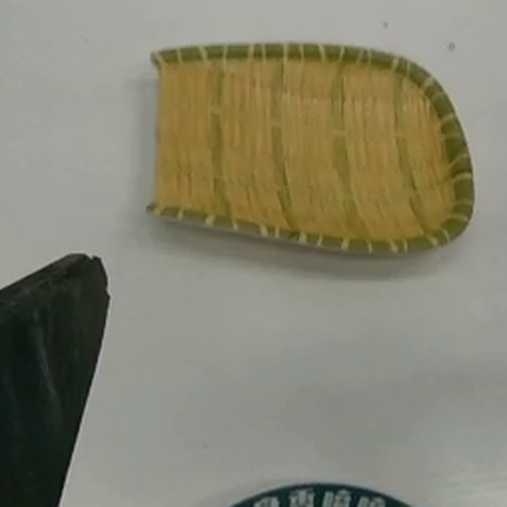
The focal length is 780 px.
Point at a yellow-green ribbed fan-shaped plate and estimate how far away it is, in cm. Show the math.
Location: (316, 144)
Edge pixels: (159, 147), (468, 151)
Apparent size = sqrt((468 - 159)**2 + (151 - 147)**2) = 309 px
Physical size ~ 20.4 cm
Depth = focal length * physical size / apparent size = 780 * 20.4 / 309 = 51.5 cm
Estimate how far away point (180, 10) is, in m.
0.575
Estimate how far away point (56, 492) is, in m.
0.127
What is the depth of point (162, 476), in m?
0.387
